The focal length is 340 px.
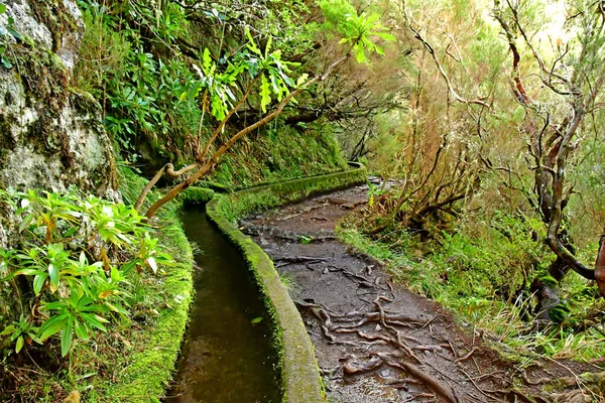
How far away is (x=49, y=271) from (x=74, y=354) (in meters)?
0.91

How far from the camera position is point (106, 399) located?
2125mm

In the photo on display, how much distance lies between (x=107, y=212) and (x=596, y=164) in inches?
179

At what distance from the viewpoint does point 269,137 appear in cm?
1236

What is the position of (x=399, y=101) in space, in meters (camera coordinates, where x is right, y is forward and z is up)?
(2.98, 10.53, 3.07)

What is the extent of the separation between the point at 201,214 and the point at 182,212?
409 mm

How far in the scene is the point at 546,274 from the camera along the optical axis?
4.64 meters

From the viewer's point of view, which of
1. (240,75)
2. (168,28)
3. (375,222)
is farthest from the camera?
(240,75)

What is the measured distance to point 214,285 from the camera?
13.8 ft

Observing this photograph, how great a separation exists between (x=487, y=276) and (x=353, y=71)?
688 cm

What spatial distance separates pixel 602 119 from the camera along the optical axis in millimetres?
3910

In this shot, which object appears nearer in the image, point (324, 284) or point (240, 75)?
point (324, 284)

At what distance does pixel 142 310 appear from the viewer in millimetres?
3029

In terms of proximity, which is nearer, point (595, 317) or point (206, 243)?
point (595, 317)

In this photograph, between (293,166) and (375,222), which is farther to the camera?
(293,166)

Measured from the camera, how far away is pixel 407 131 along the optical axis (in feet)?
25.4

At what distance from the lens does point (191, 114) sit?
26.9 ft

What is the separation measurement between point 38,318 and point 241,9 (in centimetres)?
573

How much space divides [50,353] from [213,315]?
160 cm

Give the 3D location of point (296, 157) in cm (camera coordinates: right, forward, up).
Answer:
(-21, 1326, 169)

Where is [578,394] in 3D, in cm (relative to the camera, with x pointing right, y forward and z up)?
(238, 297, -167)

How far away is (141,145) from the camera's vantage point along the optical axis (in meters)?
7.44

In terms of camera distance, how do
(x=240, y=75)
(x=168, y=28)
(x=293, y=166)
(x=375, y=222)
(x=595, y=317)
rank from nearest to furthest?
(x=595, y=317)
(x=168, y=28)
(x=375, y=222)
(x=240, y=75)
(x=293, y=166)
